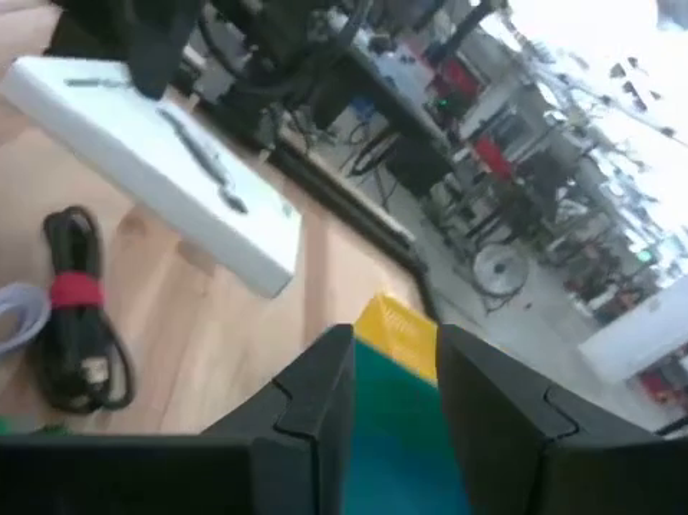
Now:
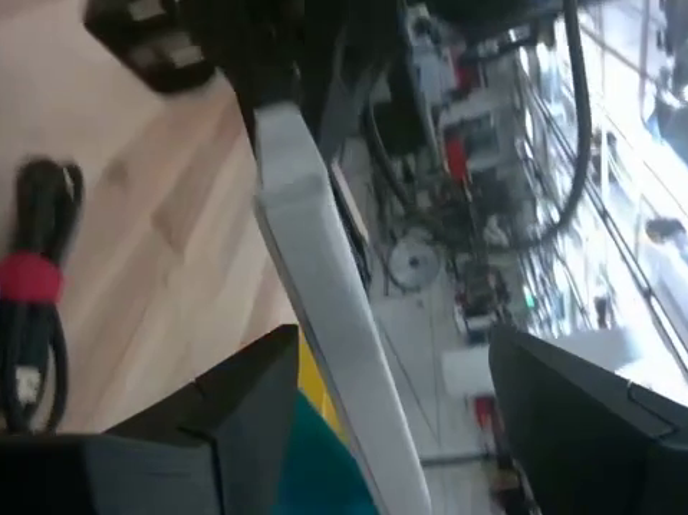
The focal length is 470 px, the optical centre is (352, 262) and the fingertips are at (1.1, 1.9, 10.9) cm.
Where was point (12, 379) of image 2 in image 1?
[82, 368]
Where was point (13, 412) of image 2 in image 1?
[92, 389]
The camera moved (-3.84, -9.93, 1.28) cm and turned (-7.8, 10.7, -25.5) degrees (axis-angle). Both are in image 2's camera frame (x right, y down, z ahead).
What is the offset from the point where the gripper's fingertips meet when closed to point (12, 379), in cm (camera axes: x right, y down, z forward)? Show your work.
In image 1: (82, 368)
Lens distortion: small
Without the rotation = (82, 368) rotated by (7.8, -10.7, 25.5) degrees = (-55, 150)
Disparity in y = 150 − 379 = -229 px
Pixels from centre = 150 − 262 = -112 px
Depth = (focal length × move down − pixels from centre × move ahead) ÷ disparity = (470 × (-9.93) − (-112) × 1.28) ÷ (-229) = (-4667.1 − (-143.36)) ÷ (-229) = -4523.74 ÷ (-229) = 19.8 cm
Right of the camera ≈ -14.5 cm
Down from the camera ≈ 5.0 cm
Offset = (right, down, depth) − fingertips = (-14.5, 5.0, 19.8) − (1.1, 1.9, 10.9) = (-15.6, 3.1, 8.9) cm
Would the fingertips close on that exact spot? no
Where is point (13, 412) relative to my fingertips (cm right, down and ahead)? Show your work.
In image 1: (92, 389)
Lens distortion: small
Without the rotation = (92, 389) rotated by (7.8, -10.7, 25.5) degrees = (-52, 177)
Disparity in y = 177 − 412 = -235 px
Pixels from centre = 177 − 262 = -85 px
Depth = (focal length × move down − pixels from centre × move ahead) ÷ disparity = (470 × (-9.93) − (-85) × 1.28) ÷ (-235) = (-4667.1 − (-108.8)) ÷ (-235) = -4558.3 ÷ (-235) = 19.4 cm
Right of the camera ≈ -14.2 cm
Down from the camera ≈ 6.3 cm
Offset = (right, down, depth) − fingertips = (-14.2, 6.3, 19.4) − (1.1, 1.9, 10.9) = (-15.3, 4.4, 8.5) cm
Would the fingertips close on that exact spot? no
